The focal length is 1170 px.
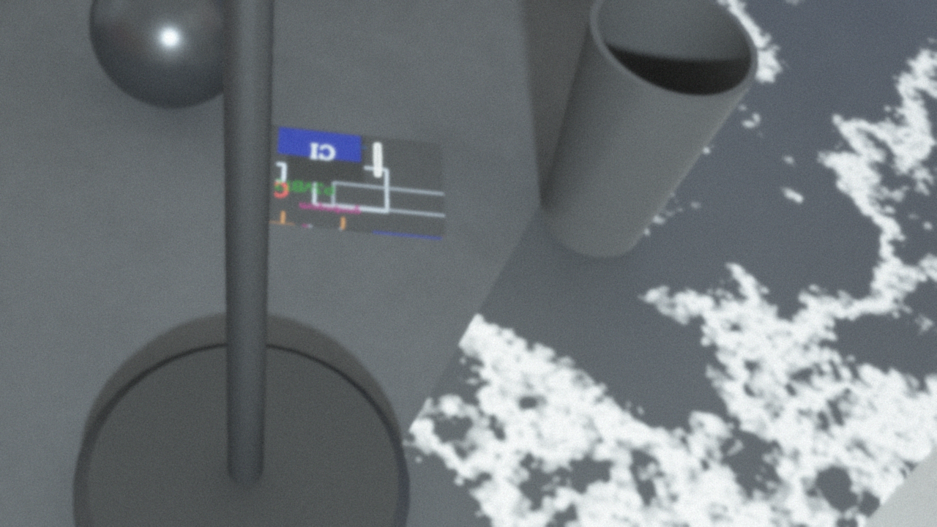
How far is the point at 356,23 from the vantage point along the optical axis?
571 millimetres

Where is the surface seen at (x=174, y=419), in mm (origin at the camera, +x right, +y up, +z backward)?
(-101, -53, -403)

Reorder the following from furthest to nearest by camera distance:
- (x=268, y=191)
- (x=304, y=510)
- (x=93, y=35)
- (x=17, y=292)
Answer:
(x=93, y=35) > (x=17, y=292) > (x=304, y=510) > (x=268, y=191)

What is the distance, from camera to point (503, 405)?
1.501 ft

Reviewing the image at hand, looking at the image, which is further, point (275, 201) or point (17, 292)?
point (275, 201)

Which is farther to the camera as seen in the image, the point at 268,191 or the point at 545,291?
the point at 545,291

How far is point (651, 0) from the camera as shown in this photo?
0.47 meters

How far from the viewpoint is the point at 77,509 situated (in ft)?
1.25

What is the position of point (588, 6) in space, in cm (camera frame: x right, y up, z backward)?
(6.3, 13.6, -61.8)

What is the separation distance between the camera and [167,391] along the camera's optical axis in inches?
16.09

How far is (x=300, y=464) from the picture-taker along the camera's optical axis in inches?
15.87

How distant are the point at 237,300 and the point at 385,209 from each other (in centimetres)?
17.4

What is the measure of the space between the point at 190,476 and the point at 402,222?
6.07 inches

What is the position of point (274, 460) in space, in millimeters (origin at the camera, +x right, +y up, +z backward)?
(-66, -67, -402)

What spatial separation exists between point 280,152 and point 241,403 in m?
0.17

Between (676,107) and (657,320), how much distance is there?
109mm

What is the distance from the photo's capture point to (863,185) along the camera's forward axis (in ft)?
1.90

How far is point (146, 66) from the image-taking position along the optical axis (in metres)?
0.47

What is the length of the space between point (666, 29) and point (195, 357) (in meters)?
0.23

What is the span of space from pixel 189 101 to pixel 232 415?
16.9 cm

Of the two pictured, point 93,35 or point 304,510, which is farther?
point 93,35

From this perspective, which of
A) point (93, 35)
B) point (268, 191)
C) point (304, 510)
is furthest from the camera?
point (93, 35)

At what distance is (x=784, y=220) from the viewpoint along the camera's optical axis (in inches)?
21.79
